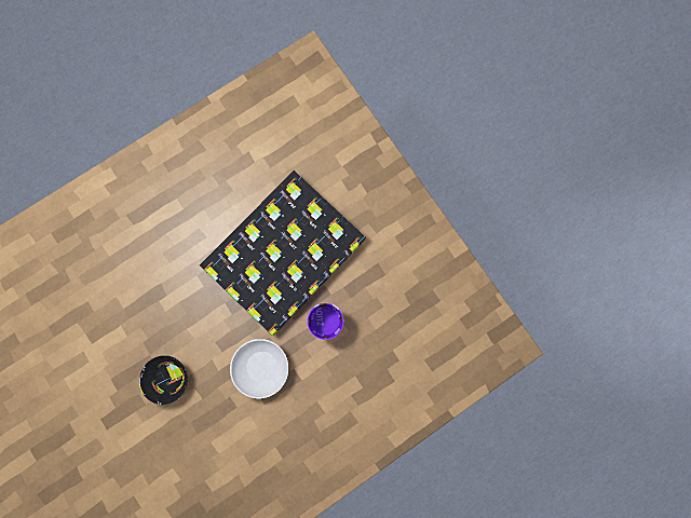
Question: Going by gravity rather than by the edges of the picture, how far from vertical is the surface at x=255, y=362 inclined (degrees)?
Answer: 89

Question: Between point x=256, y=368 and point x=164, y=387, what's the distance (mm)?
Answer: 162

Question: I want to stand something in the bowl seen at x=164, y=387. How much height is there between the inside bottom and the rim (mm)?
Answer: 29

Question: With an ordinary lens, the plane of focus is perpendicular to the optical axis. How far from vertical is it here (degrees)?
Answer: 83

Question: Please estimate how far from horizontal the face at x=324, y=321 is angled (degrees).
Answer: 0

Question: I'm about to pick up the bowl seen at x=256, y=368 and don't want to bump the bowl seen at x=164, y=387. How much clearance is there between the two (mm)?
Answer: 72

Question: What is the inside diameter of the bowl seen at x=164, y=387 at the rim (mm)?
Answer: 79

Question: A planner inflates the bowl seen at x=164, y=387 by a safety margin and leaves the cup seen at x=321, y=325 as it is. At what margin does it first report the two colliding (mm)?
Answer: 221

